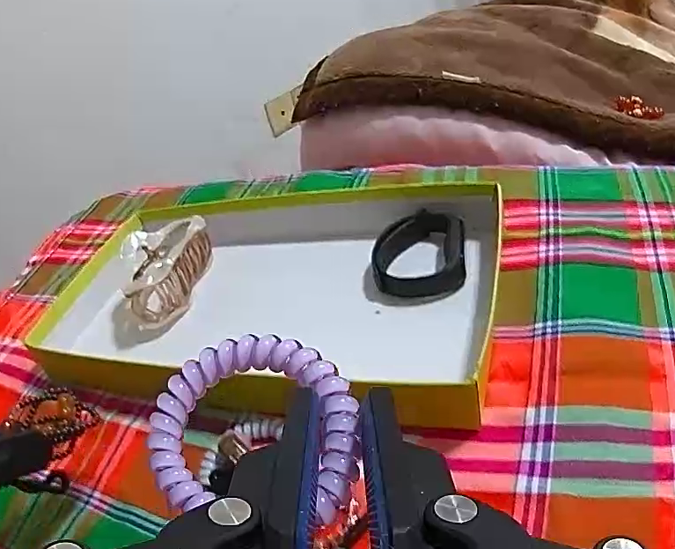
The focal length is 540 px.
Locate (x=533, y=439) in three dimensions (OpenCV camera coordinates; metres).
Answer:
(0.083, 0.069, 0.211)

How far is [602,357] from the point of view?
0.755 ft

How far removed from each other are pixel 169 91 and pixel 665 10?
0.983 m

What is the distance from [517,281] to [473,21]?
45.5 cm

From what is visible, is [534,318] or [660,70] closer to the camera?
[534,318]

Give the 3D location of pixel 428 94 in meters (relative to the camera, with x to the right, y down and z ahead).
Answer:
(0.090, -0.178, 0.512)

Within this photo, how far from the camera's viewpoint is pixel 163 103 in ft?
3.599

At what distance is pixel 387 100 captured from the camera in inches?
21.45

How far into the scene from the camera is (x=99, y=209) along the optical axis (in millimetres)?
516

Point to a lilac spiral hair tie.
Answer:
(252, 383)

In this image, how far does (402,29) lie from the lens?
0.622m

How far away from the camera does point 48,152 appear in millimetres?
940

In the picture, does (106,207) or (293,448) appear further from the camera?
(106,207)

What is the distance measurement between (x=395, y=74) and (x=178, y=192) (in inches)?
10.13

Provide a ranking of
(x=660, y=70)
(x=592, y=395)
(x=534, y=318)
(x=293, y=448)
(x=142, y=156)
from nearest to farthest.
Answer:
(x=293, y=448)
(x=592, y=395)
(x=534, y=318)
(x=660, y=70)
(x=142, y=156)

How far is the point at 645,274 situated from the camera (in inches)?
10.35

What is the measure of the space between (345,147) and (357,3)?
41.22 inches

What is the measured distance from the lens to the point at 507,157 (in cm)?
47.3
